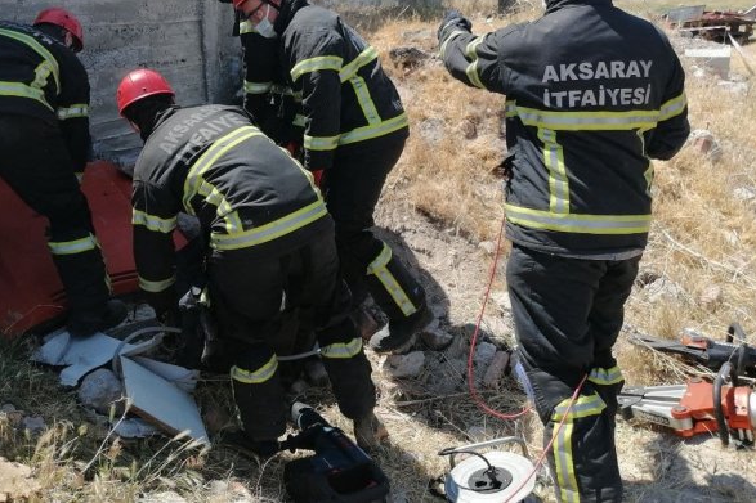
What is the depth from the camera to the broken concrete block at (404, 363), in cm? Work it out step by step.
Edge pixels: (383, 369), (425, 361)
Real size across the view ≈ 22.0 cm
Size in the image = sqrt((425 - 383)^2 + (369 - 361)^2) = 43 px
Focal length ≈ 740 px
Distance from the camera = focal length * real size / size in the image = 740 * 22.0 / 43 = 378.6 cm
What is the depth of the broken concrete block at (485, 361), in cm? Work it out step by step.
Edge pixels: (489, 342), (477, 379)
Real size across the view ≈ 20.6 cm
Size in the image = sqrt((489 - 477)^2 + (379 - 342)^2) = 39 px
Distance from the camera = focal length * real size / size in the image = 740 * 20.6 / 39 = 390.9 cm
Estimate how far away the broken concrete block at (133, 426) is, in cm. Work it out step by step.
Edge pixels: (112, 429), (160, 431)
Real size across the view ≈ 19.2 cm
Size in the image = sqrt((160 - 112)^2 + (431 - 429)^2) = 48 px
Distance from the camera = focal length * real size / size in the image = 740 * 19.2 / 48 = 296.0 cm
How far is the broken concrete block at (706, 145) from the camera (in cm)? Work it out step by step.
Edge pixels: (690, 134), (721, 155)
Real size across the view ≈ 30.6 cm
Size in the image = sqrt((721 - 690)^2 + (155 - 134)^2) = 37 px
Distance from the camera = focal length * real size / size in the image = 740 * 30.6 / 37 = 612.0 cm
